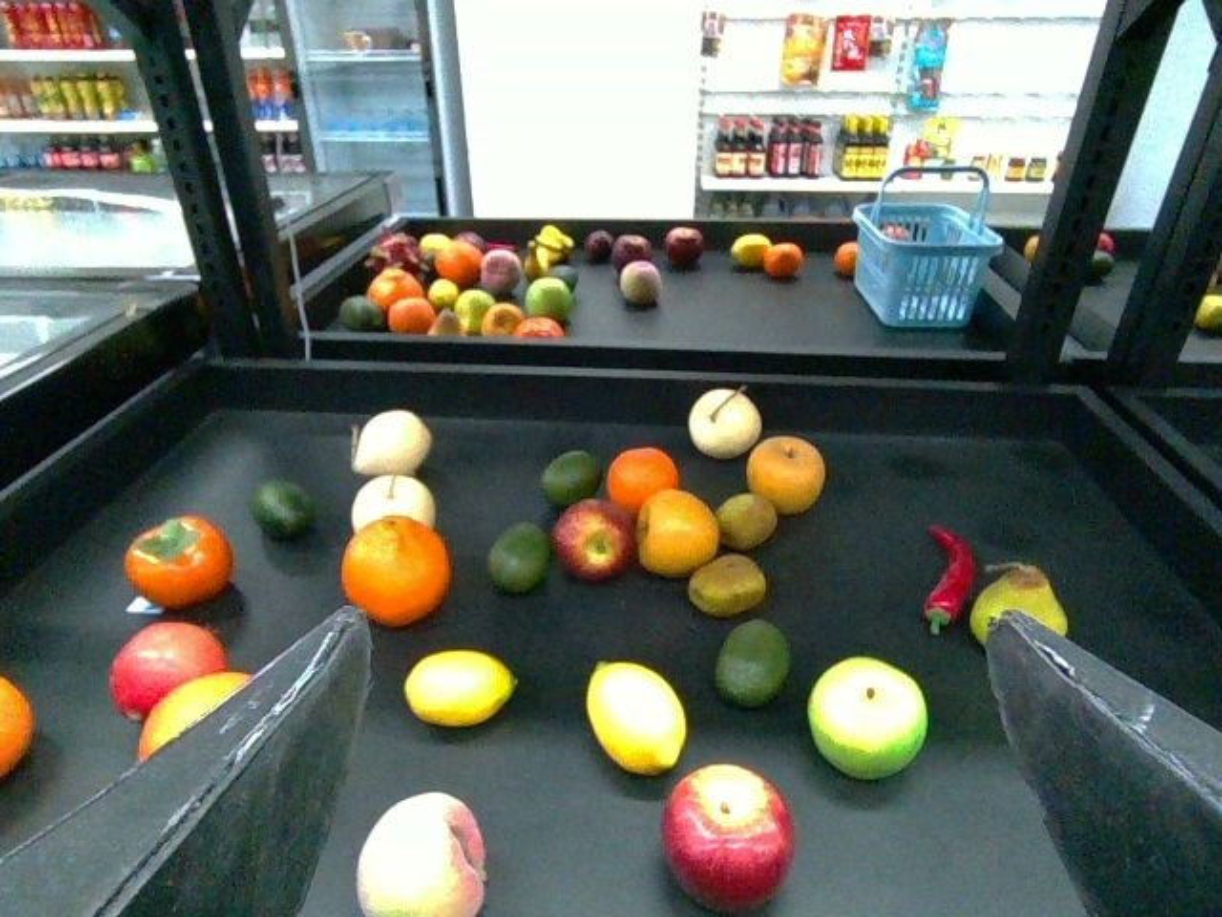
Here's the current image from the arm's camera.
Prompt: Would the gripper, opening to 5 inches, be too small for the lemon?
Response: no

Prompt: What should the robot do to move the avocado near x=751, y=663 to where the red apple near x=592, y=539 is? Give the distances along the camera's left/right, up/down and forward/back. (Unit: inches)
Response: left by 5.1 inches, up by 3.4 inches, forward by 4.9 inches

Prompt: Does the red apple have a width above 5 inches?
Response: no

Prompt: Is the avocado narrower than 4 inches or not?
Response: yes

